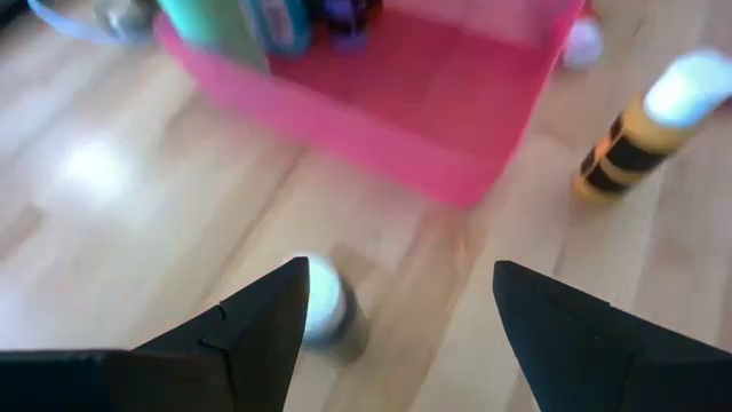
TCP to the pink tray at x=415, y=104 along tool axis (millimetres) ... 203
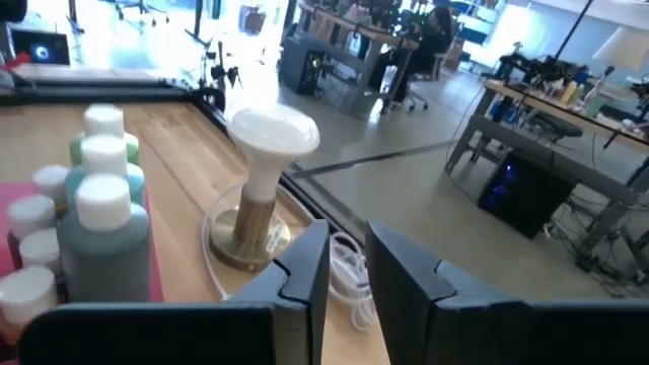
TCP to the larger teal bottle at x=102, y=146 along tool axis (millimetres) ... 118
